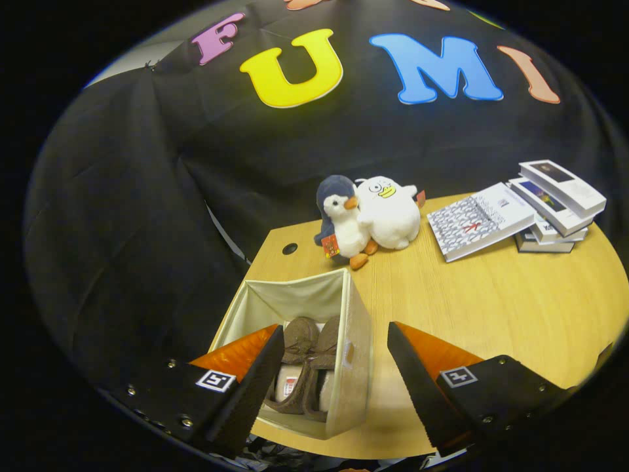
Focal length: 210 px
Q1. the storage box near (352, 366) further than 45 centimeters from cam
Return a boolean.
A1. false

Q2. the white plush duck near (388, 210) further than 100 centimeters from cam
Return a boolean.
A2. false

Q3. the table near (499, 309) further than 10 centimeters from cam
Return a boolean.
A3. true

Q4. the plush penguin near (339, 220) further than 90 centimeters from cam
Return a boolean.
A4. false

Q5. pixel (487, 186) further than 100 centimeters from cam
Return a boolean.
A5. false

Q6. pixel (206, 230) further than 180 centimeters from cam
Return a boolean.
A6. false

